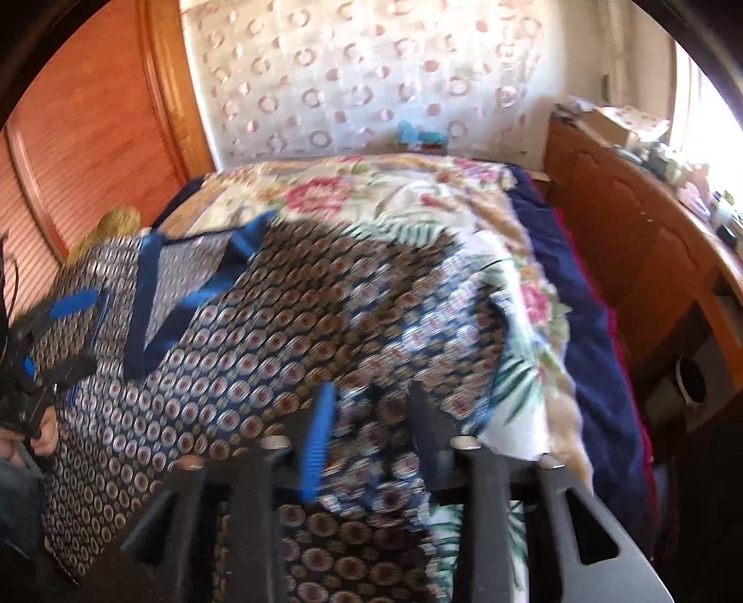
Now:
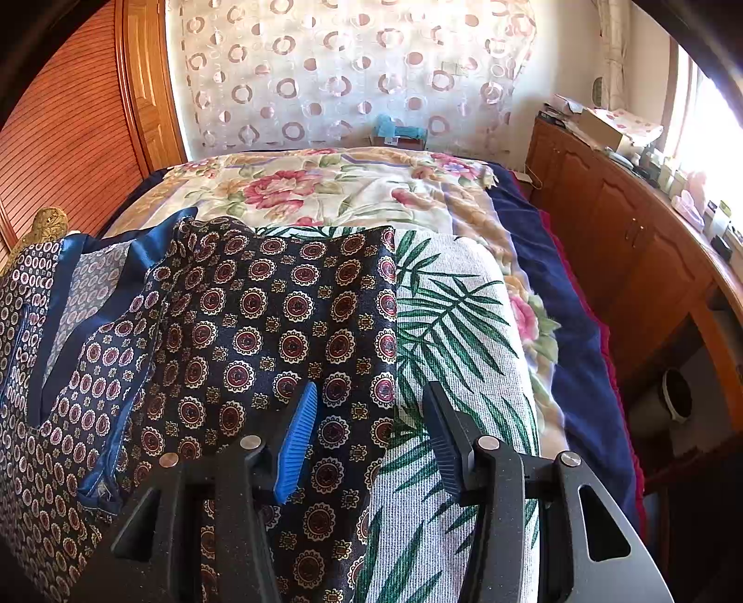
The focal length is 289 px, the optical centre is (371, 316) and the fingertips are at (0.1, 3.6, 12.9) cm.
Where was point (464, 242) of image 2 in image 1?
[481, 236]
